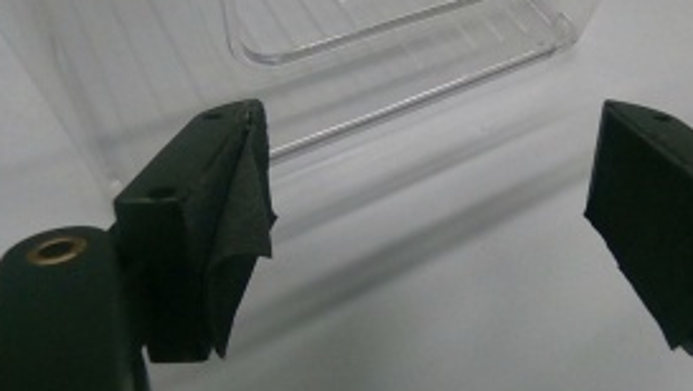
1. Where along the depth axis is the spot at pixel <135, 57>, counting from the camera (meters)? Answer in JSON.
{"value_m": 0.162}
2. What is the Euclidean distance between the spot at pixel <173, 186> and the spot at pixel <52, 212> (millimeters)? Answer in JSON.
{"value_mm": 79}
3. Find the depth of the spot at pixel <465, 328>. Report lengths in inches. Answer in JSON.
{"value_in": 5.2}
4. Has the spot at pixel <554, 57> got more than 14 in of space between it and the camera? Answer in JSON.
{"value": false}
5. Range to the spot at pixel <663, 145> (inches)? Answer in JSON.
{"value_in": 3.2}
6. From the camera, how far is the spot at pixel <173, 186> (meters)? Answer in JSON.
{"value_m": 0.077}
